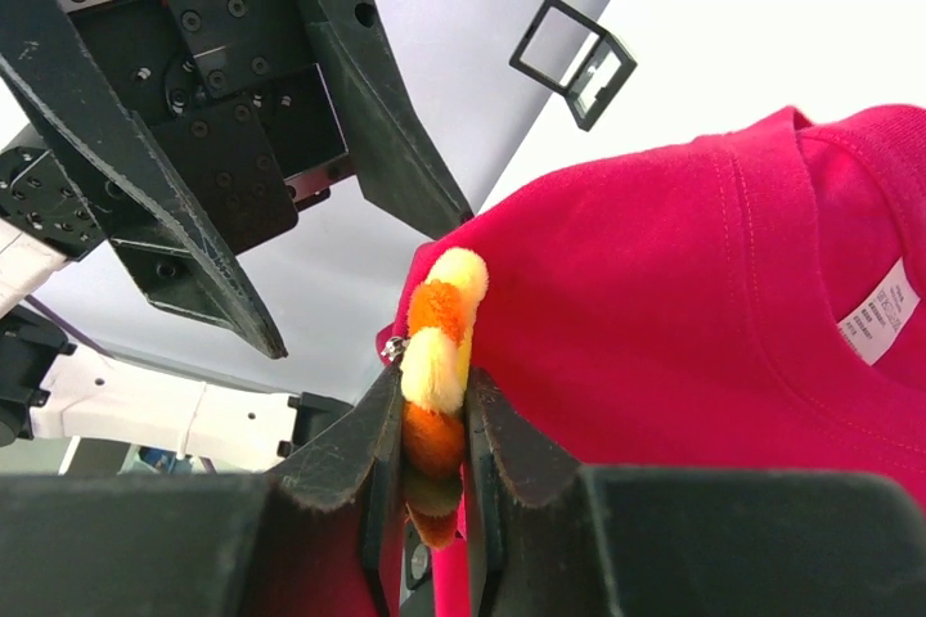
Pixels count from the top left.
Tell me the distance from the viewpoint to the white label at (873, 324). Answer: Roughly 18cm from the viewpoint.
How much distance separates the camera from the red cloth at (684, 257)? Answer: 16cm, roughly.
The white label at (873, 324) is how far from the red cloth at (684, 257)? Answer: Roughly 7cm.
